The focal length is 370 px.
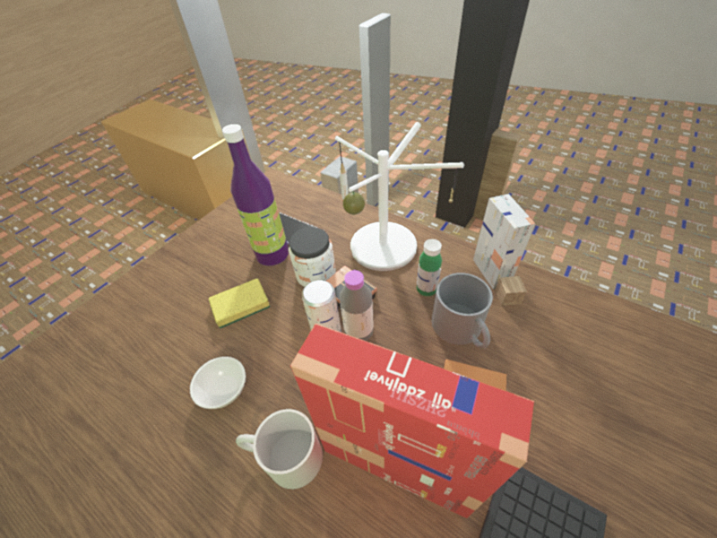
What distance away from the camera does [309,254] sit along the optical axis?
0.686 m

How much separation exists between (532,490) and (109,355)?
735 mm

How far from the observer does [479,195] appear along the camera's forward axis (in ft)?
6.352

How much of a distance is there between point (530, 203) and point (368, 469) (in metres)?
1.968

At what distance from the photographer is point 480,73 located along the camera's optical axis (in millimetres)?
1433

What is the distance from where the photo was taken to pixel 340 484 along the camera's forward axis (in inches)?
20.44

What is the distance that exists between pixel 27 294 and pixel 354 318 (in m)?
2.060

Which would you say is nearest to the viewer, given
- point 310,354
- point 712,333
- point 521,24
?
point 310,354

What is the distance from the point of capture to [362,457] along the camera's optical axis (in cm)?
48.2

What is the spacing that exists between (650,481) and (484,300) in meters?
0.329

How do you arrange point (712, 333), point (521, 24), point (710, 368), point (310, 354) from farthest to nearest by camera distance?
point (521, 24), point (712, 333), point (710, 368), point (310, 354)

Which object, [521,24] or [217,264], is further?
[521,24]

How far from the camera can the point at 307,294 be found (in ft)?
1.907

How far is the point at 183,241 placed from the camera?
0.881 m

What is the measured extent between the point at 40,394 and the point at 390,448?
63.4 centimetres

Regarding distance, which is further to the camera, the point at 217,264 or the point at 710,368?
the point at 217,264

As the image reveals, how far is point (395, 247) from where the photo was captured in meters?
0.811

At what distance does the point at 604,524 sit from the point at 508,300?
1.160 ft

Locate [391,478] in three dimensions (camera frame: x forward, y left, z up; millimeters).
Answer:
(498, -45, -286)

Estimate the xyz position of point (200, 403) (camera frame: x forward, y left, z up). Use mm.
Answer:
(576, 250, -213)

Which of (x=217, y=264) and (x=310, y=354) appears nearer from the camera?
(x=310, y=354)

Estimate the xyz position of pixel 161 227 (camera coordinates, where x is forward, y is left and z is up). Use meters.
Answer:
(2.132, 1.149, 0.243)

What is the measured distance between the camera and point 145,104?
2.140 m
